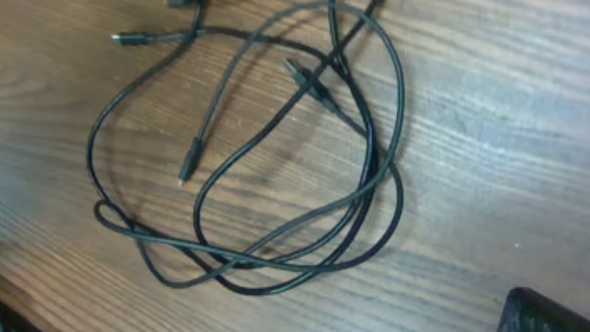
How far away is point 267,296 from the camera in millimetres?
390

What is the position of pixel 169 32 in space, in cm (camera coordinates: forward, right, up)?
(41.3, -10.0, 10.5)

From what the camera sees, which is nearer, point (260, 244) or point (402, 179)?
point (402, 179)

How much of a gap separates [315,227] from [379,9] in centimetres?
15.3

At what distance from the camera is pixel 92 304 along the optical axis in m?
0.45

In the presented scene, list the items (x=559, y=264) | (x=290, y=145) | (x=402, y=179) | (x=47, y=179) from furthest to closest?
(x=47, y=179), (x=290, y=145), (x=402, y=179), (x=559, y=264)

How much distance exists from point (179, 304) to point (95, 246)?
0.300ft

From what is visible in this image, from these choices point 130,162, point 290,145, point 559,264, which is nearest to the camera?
point 559,264

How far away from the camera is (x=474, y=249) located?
34.1cm

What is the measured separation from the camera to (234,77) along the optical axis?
398 millimetres

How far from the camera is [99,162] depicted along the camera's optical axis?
44.5 cm

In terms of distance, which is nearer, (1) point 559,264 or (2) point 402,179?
(1) point 559,264

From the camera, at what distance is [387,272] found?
360mm

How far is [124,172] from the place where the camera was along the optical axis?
1.428ft

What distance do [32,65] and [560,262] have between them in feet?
1.45

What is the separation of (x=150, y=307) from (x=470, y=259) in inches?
9.45

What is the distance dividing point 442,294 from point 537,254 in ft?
0.19

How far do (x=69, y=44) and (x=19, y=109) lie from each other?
0.271 feet

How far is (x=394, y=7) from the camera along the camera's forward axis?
0.35m

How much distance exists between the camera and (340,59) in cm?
36.6

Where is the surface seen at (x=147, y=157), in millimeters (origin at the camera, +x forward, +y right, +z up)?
(427, -119, 7)

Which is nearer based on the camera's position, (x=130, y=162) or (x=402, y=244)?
(x=402, y=244)

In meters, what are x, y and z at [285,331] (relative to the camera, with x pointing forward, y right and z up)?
(0.386, -0.008, -0.113)
